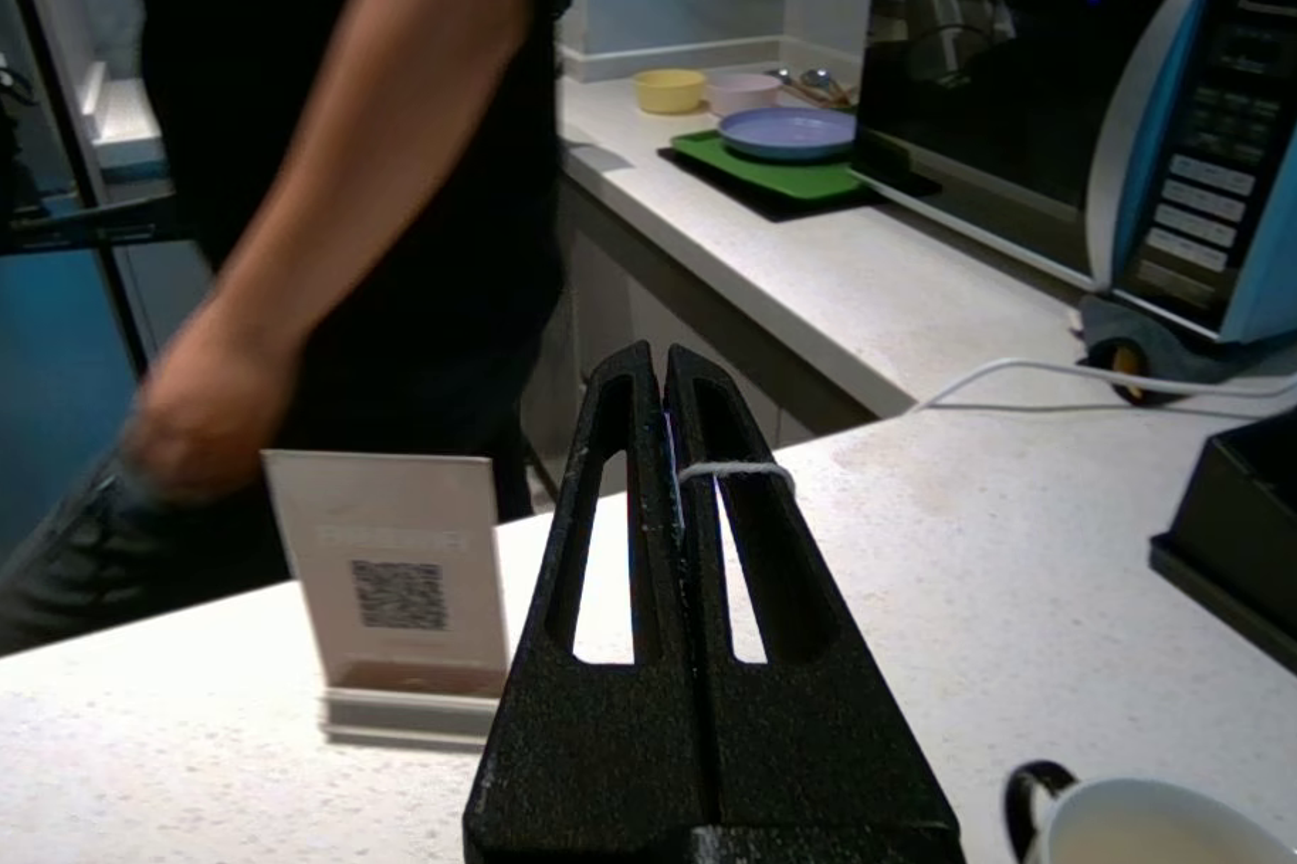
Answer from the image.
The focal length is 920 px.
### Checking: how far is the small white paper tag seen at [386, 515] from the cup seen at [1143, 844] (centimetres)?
32.2 centimetres or so.

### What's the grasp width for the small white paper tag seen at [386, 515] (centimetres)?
Maybe 9.8 centimetres.

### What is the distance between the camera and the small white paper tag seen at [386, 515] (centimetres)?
The small white paper tag seen at [386, 515] sits about 41.9 centimetres away.

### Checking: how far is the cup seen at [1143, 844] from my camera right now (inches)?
Estimated at 12.8 inches.

